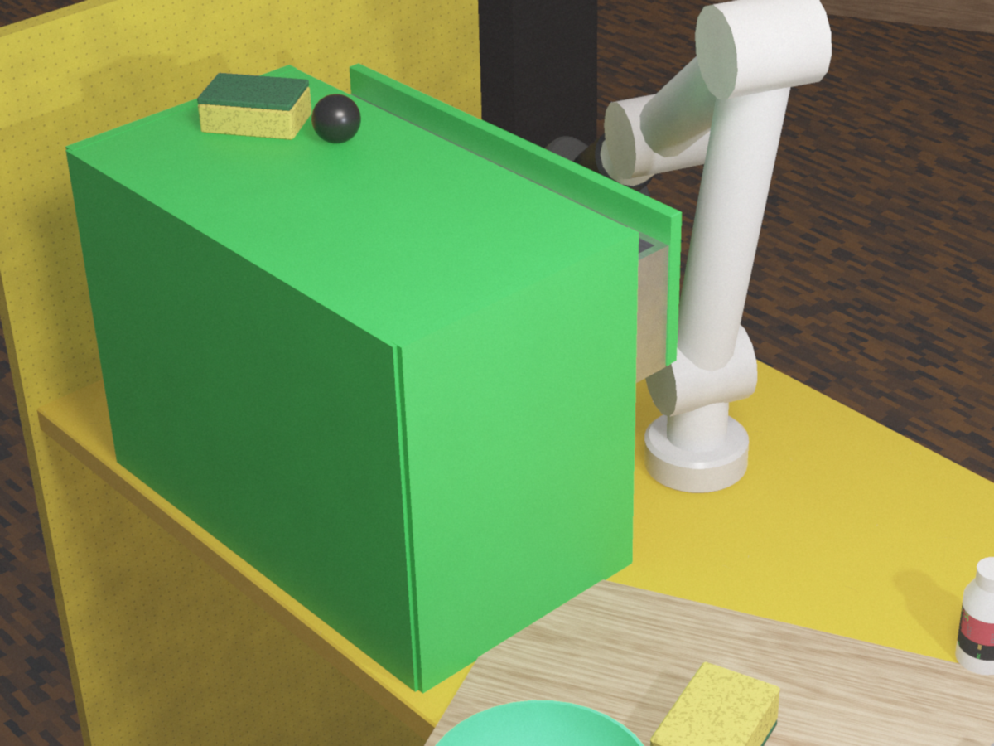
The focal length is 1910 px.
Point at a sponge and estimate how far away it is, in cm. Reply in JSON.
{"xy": [254, 106], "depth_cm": 164.9}
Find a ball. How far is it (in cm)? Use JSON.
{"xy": [336, 118], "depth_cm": 162.4}
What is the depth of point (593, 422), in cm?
156.6
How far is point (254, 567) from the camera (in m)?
1.695
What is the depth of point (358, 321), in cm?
140.6
